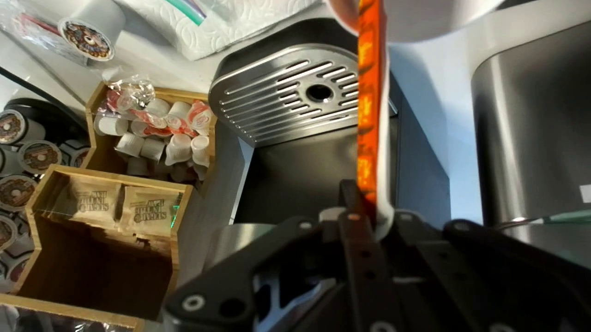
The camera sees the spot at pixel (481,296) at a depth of 0.079m.
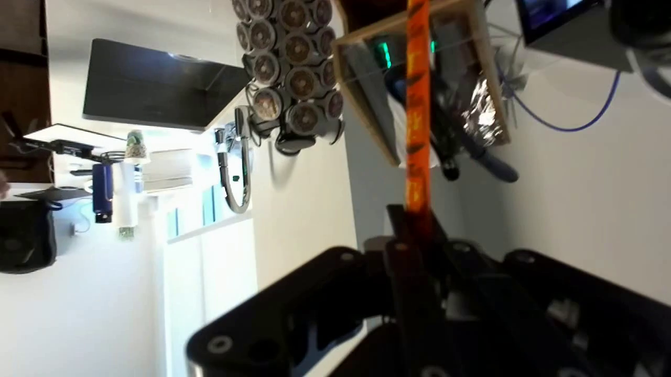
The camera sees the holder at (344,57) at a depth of 0.499m.
